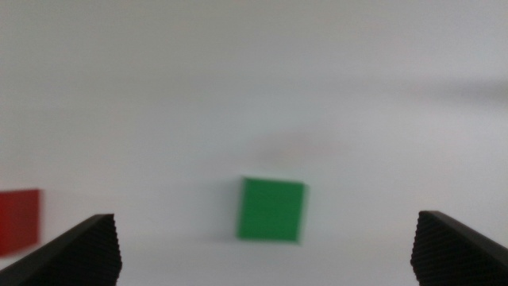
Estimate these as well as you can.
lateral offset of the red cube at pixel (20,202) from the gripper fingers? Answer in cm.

left 19.2 centimetres

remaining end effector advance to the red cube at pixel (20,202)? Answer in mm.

150 millimetres

